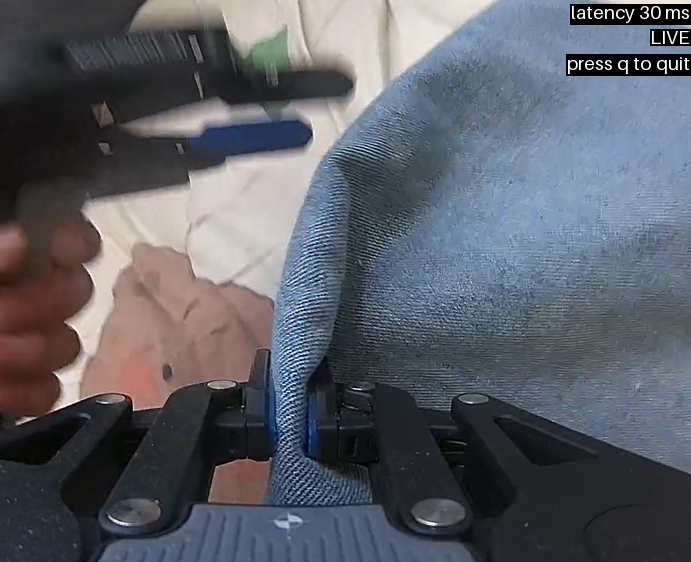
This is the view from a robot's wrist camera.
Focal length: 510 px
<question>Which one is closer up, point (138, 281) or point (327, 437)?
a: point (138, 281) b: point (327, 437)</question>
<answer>b</answer>
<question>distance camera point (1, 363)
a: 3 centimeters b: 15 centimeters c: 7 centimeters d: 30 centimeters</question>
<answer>b</answer>
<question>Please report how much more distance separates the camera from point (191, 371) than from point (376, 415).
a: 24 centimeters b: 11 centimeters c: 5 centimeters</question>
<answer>a</answer>
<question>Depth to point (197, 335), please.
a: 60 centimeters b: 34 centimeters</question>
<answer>b</answer>
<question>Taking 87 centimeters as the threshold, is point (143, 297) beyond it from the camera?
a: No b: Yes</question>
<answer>a</answer>
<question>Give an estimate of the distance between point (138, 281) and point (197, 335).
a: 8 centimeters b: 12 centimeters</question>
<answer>a</answer>
